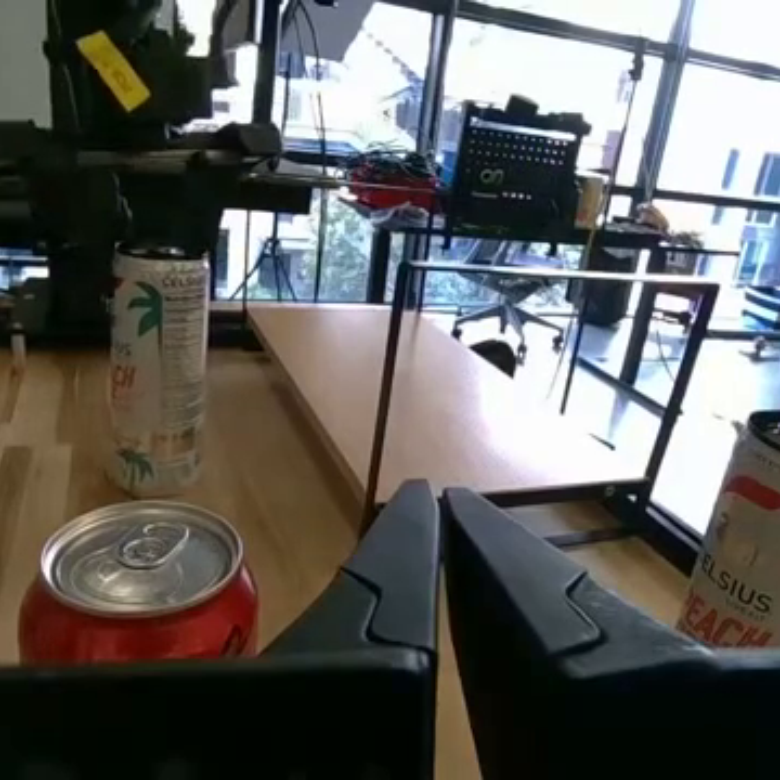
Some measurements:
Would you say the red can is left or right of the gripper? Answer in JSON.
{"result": "left"}
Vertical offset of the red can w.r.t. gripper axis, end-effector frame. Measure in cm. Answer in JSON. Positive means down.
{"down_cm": 6}
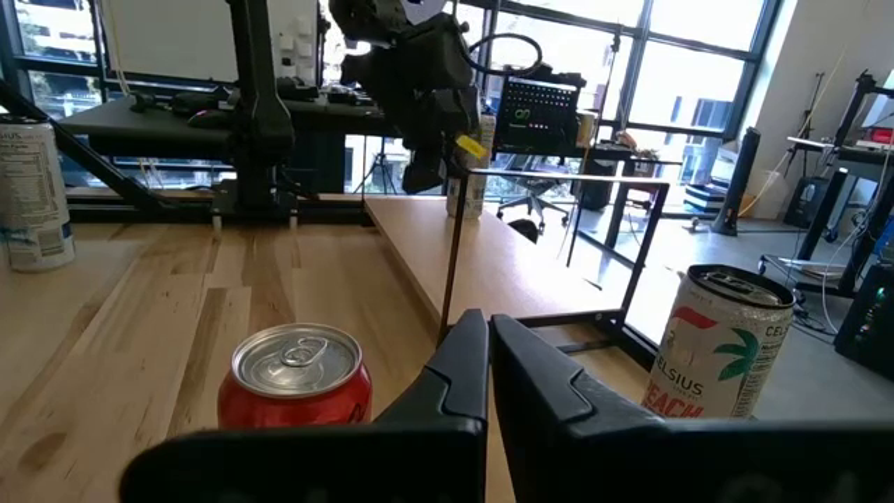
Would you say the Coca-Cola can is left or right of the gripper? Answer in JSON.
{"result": "left"}
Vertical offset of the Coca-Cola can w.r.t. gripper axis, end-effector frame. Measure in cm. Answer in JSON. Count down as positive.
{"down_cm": 6}
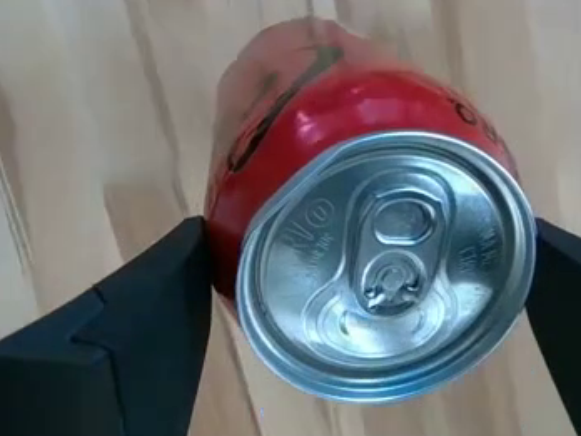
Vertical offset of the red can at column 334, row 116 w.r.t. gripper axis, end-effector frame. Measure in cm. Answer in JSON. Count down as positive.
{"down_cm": -3}
